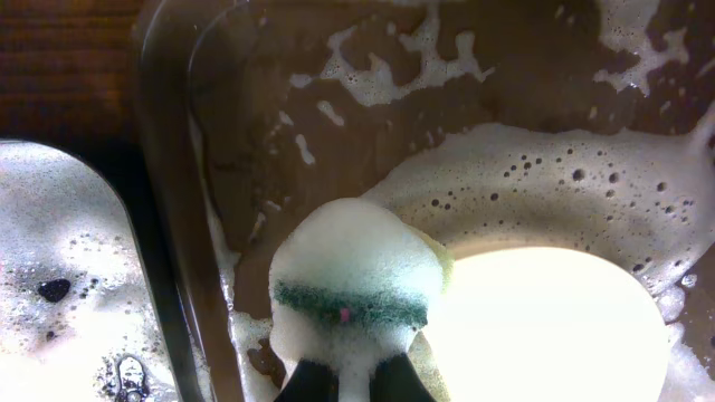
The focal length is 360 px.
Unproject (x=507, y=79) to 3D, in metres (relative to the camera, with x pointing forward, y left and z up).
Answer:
(0.143, -0.060, 0.049)

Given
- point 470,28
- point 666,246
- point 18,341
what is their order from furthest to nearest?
point 666,246 → point 18,341 → point 470,28

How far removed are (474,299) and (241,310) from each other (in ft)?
0.36

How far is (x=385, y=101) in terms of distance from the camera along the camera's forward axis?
5.55 inches

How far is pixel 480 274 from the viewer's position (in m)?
0.17

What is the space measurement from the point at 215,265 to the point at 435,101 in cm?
11.4

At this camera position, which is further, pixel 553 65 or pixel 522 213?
pixel 522 213

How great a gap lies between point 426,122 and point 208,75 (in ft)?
0.28

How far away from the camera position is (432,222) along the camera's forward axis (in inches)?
6.38

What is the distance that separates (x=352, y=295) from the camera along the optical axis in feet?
0.27

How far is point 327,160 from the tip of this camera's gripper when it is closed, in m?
0.07

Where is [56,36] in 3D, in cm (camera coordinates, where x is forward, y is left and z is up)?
(12.2, 10.2, 5.6)

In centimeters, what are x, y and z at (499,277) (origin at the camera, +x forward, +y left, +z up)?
(17.4, -6.8, -3.6)

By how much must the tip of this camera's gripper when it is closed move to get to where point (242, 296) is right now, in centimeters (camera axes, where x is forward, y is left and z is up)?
(6.9, 5.1, -0.9)

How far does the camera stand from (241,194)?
14.7 centimetres

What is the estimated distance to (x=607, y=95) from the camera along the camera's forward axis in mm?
151

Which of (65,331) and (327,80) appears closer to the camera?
(327,80)

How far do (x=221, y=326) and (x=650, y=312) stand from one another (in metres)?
0.22

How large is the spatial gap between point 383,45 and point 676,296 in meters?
0.21

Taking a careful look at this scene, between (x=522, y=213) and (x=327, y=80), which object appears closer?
(x=327, y=80)

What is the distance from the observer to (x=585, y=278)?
181mm

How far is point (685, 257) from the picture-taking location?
0.19 meters

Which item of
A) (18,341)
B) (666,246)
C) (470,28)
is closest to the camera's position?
(470,28)

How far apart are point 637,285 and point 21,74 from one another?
286 mm

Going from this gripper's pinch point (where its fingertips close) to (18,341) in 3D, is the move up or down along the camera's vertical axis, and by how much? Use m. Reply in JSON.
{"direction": "down", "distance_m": 0.027}

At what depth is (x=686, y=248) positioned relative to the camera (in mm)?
185

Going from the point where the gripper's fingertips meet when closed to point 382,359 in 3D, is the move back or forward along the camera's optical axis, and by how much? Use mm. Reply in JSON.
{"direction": "back", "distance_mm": 29}
